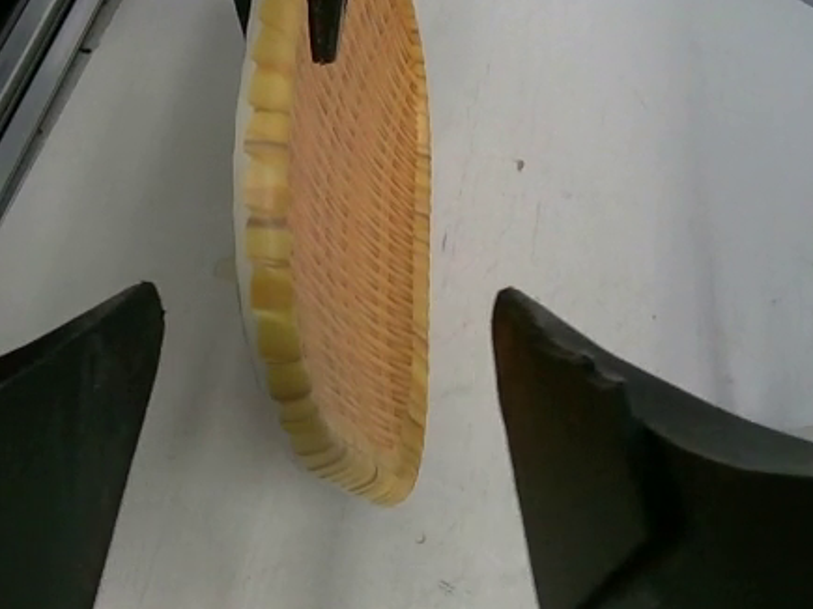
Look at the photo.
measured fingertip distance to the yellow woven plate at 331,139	2.4 in
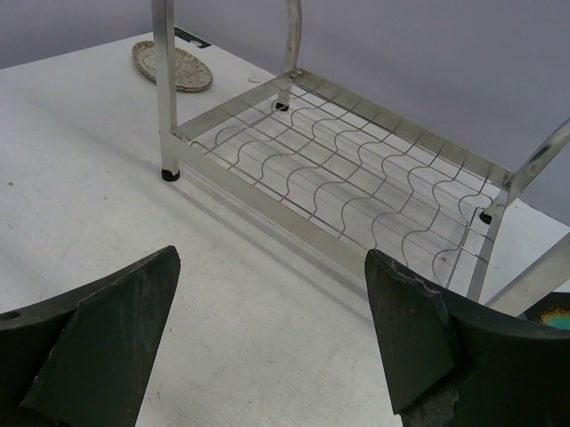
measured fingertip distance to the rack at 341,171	15.6 in
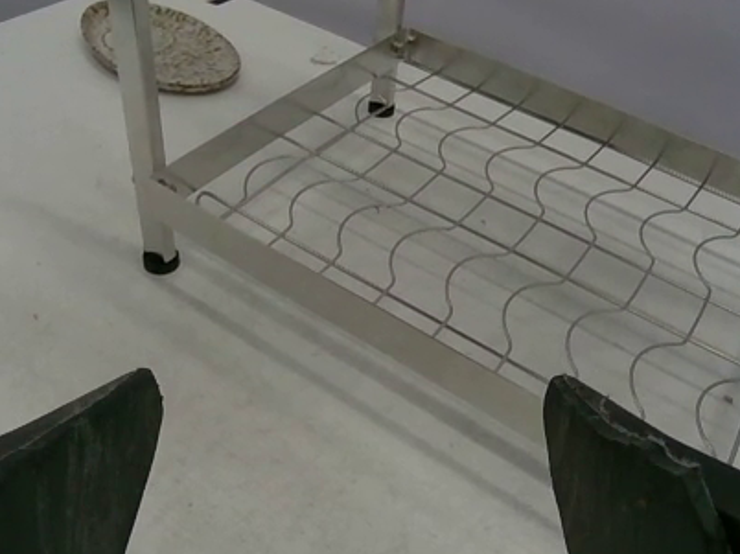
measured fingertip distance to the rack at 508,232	15.8 in
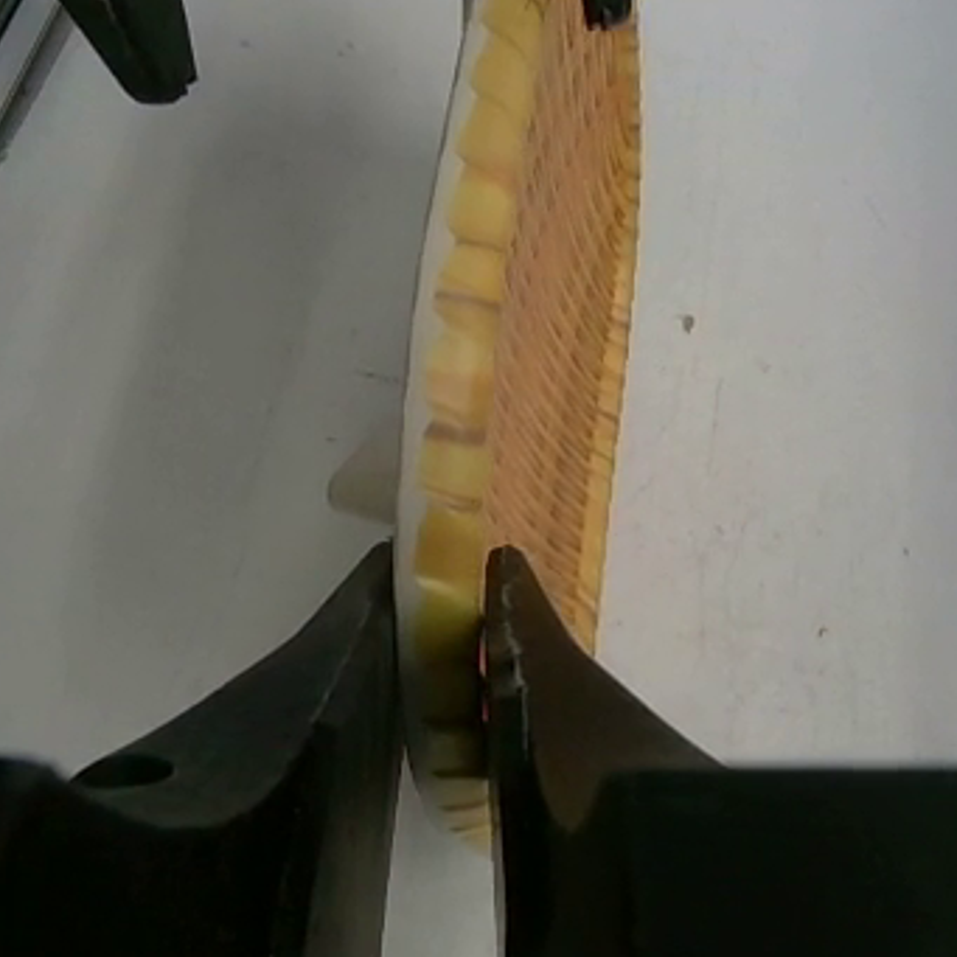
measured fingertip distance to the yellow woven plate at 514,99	2.4 in
